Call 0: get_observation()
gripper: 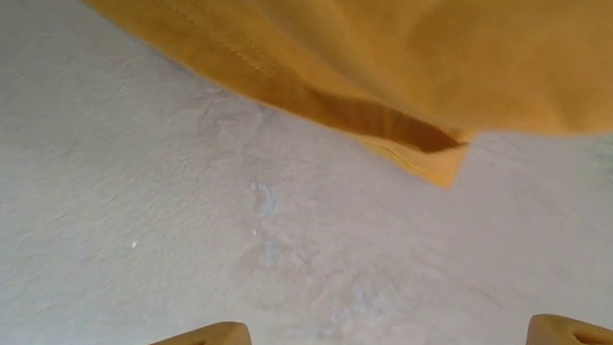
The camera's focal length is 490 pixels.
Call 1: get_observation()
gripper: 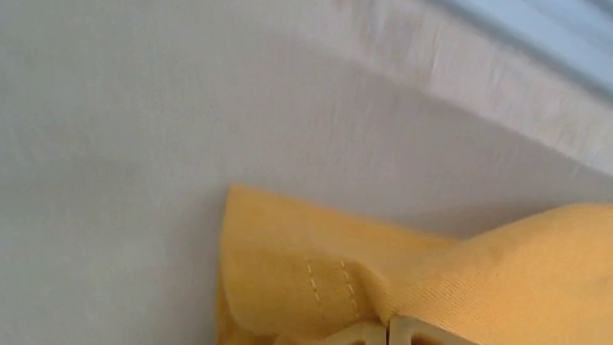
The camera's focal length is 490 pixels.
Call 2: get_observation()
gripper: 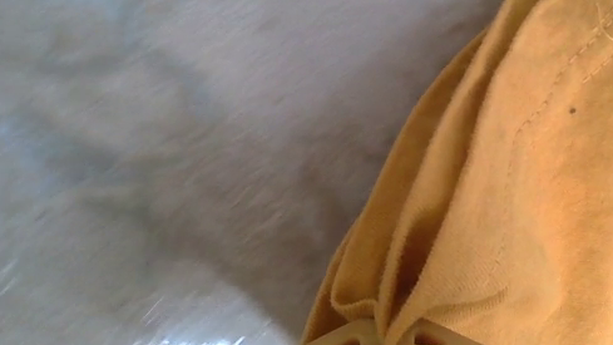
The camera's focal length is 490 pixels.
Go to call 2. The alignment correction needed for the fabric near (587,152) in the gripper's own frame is 5 cm to the right and 2 cm up.
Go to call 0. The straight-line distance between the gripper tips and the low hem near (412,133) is 14 cm.
